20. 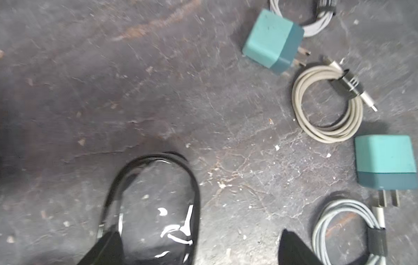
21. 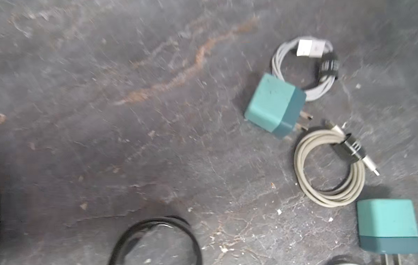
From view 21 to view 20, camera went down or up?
down
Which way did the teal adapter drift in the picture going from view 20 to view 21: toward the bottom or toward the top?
toward the bottom
